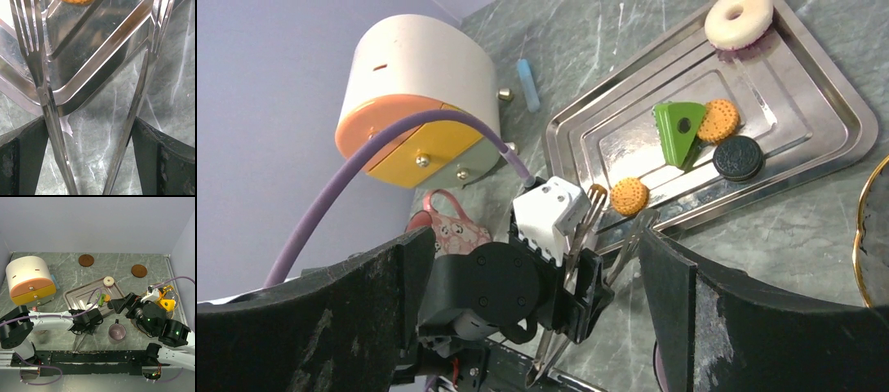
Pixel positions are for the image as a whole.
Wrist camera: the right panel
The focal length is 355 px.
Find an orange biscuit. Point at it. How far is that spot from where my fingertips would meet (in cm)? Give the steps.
Where the fingertips would meet: pixel (535, 239), depth ≈ 14.9 cm
Orange biscuit: pixel (628, 196), depth ≈ 43.6 cm
Ahead = object depth − fingertip depth = 43.6 − 14.9 = 28.7 cm
Right of the fingertips ≈ 10.3 cm
Down from the fingertips ≈ -1.6 cm
Straight-line distance = √(ahead² + right² + down²) = √(28.7² + 10.3² + (-1.6)²) = 30.5 cm
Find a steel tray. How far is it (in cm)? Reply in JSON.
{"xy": [841, 122], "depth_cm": 32.4}
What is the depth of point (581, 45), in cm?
58.8
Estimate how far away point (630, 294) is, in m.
0.41
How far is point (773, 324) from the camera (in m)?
0.06
